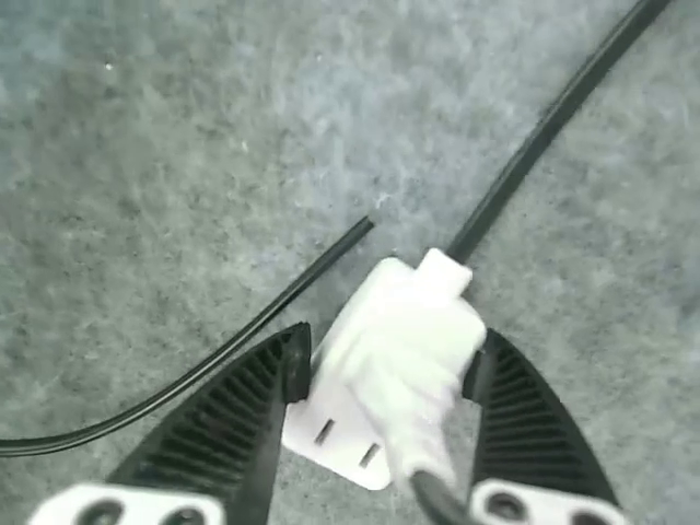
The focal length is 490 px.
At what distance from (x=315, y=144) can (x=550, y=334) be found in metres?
0.07

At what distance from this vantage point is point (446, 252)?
0.392ft

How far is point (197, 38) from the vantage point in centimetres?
10.4

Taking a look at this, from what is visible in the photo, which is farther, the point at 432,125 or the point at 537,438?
the point at 432,125

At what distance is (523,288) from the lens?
0.402 ft

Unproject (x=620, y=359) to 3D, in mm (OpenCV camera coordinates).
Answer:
(67, 25, 129)

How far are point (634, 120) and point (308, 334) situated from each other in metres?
0.09

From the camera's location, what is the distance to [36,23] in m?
0.10

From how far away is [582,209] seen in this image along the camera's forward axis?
11.6 cm

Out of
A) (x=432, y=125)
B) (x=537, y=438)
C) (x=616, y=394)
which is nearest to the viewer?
(x=537, y=438)

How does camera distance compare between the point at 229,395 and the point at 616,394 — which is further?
the point at 616,394

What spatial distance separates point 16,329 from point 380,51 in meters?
0.11

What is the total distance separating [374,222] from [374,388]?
3.8cm

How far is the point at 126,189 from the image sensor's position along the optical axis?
4.52 inches

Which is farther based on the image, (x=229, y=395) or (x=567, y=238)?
(x=567, y=238)

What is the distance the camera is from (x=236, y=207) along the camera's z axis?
0.12m

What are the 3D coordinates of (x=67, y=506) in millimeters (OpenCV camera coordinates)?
(-42, 35, 70)

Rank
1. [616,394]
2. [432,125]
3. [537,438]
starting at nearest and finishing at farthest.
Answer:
1. [537,438]
2. [432,125]
3. [616,394]

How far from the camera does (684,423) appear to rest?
0.443 ft

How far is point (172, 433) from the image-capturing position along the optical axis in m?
0.09

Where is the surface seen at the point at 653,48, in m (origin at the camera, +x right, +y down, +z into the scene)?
(0.062, -0.046, 0.105)

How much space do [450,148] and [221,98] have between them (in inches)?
2.04
